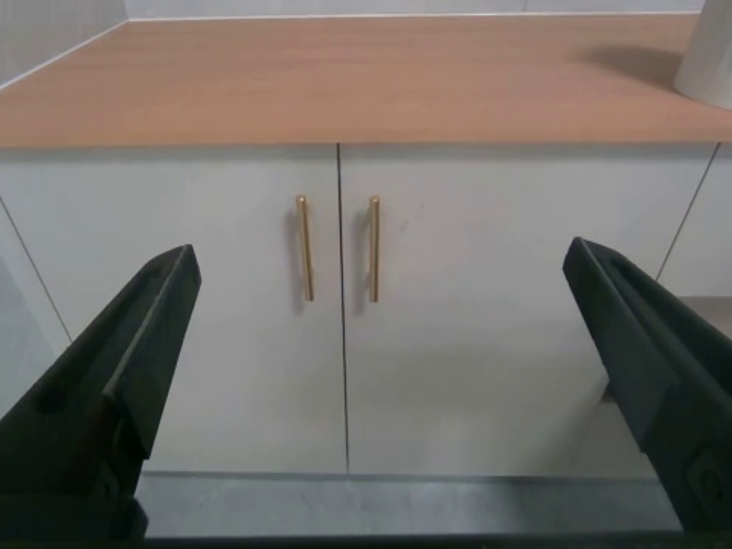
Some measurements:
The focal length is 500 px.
the spot at 12,83 range from camera: 64.1 centimetres
the spot at 308,264 observed depth: 59.1 centimetres
range to the spot at 249,504: 98.9 centimetres
distance from the spot at 577,414 to the spot at 386,249: 46.5 centimetres
the spot at 32,95 depth from viewpoint: 60.4 centimetres
farther object (the spot at 386,249 | the spot at 577,414): The spot at 577,414
point-to-point distance the spot at 719,73–the spot at 12,83: 86.4 centimetres
